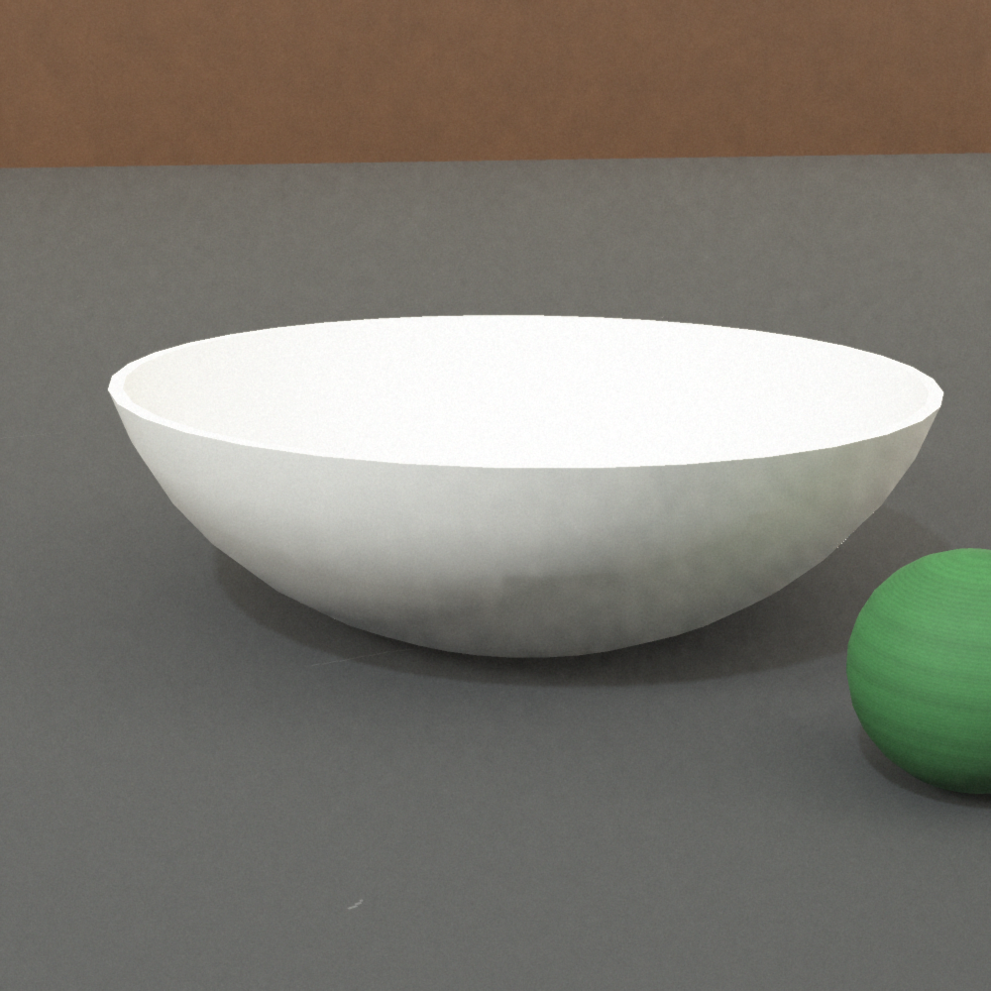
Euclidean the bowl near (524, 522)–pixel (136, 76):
103.5 inches
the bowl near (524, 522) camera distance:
9.8 inches
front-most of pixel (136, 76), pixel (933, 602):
pixel (933, 602)
